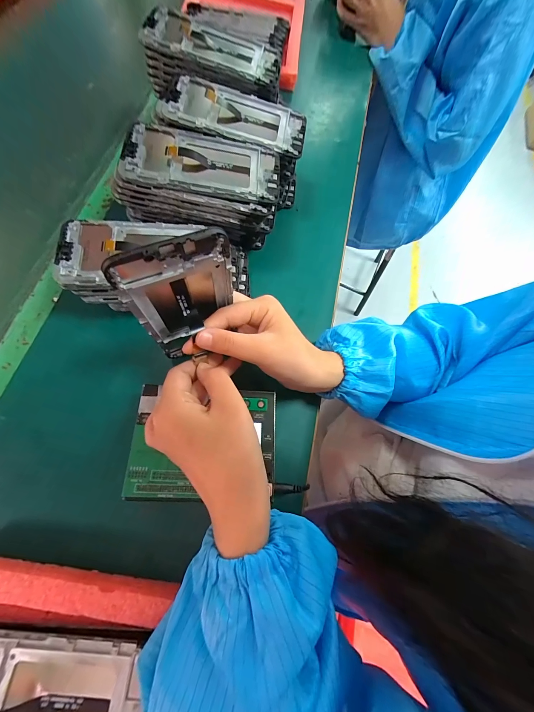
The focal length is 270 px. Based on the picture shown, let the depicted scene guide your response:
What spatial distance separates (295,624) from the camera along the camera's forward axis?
0.144 metres

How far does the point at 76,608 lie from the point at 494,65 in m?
0.849

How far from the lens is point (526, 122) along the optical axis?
165.3cm

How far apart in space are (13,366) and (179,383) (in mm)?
212

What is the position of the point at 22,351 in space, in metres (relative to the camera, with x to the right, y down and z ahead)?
(-0.256, -0.005, 0.283)

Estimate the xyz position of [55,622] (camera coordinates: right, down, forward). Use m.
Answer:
(-0.157, 0.197, 0.199)

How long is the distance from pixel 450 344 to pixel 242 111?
1.180 feet

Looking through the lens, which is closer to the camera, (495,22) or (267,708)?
(267,708)

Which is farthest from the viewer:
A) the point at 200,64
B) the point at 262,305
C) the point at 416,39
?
the point at 416,39

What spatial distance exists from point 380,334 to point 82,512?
1.045ft

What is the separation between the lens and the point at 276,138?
0.316m

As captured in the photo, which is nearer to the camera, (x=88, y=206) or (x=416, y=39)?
(x=88, y=206)

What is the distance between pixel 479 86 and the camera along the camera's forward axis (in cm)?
44.8

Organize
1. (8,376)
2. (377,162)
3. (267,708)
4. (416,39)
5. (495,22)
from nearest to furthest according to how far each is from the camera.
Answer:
(267,708), (8,376), (495,22), (416,39), (377,162)

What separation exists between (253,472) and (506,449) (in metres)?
0.184

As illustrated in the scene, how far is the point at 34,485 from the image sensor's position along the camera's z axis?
245 millimetres

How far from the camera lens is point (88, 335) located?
0.290m

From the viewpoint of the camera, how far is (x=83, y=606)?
20.2cm

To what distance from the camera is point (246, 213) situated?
285 mm

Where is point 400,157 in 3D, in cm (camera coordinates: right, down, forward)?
(30.2, -44.8, 60.9)

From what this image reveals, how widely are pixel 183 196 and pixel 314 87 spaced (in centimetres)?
40.2

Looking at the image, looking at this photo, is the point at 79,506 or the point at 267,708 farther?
the point at 79,506

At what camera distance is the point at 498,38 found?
15.60 inches
